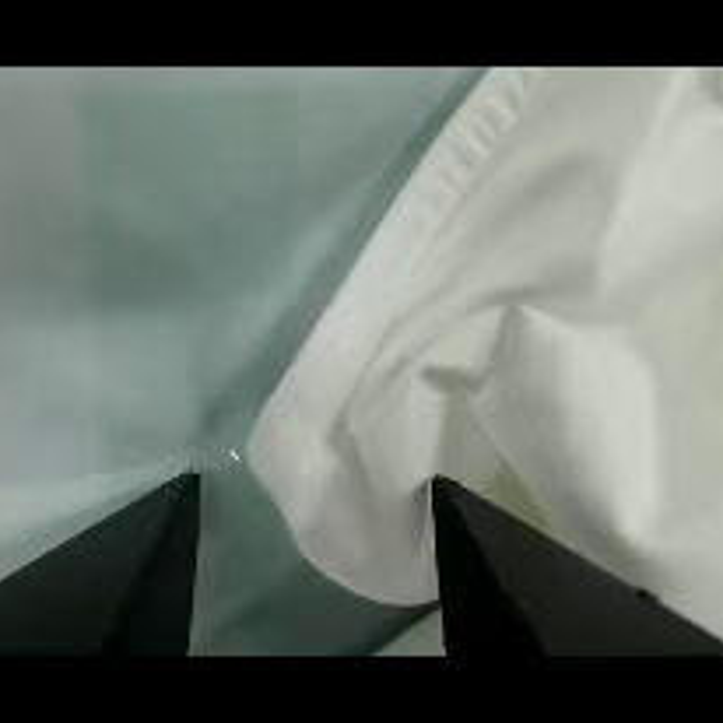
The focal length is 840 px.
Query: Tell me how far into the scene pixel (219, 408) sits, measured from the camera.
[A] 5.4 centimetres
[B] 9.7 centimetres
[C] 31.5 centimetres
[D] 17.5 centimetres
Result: D
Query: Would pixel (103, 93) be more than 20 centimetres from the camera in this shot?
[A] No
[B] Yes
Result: A
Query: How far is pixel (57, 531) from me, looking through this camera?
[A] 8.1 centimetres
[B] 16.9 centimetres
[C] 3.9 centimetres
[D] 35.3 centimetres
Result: B
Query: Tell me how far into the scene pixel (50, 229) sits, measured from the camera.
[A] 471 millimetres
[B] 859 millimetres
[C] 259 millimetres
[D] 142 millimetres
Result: D
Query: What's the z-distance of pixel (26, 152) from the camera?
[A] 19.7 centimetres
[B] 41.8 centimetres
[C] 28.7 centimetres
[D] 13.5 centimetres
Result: D
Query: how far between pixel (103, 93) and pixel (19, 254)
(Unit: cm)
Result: 3.1 centimetres
